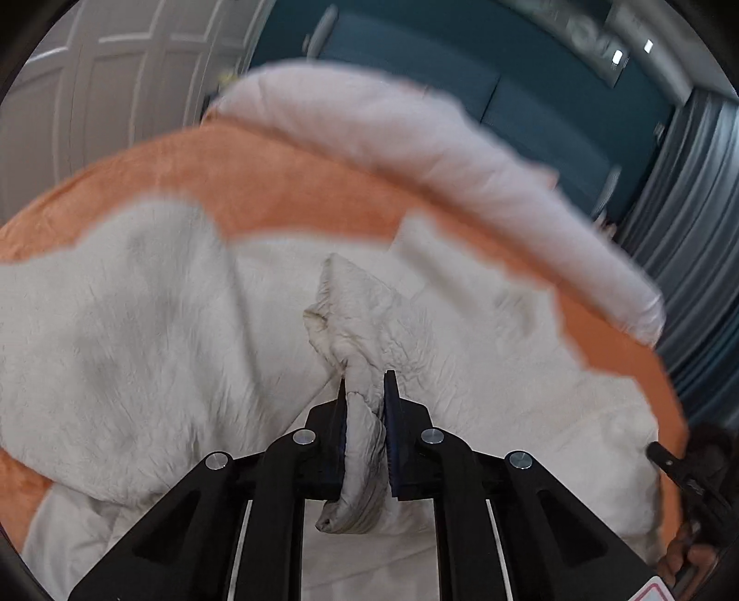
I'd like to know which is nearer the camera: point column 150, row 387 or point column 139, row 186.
point column 150, row 387
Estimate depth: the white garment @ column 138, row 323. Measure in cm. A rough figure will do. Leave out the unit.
10
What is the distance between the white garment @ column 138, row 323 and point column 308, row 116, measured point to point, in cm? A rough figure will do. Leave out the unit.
60
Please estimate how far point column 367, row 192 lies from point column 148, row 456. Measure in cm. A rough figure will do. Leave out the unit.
50
